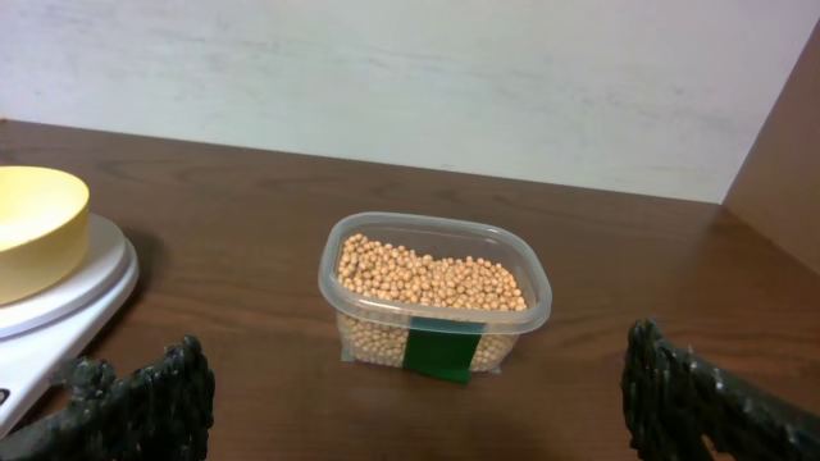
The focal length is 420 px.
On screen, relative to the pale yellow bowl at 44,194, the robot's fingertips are lower.
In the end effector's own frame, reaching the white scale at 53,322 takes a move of 0.226 m left, 0.092 m down and 0.141 m forward.
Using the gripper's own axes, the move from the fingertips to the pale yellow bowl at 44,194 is 0.265 m left, 0.031 m down and 0.210 m forward.
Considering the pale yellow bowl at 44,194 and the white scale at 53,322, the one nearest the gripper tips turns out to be the white scale.
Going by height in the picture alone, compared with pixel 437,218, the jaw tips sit lower.
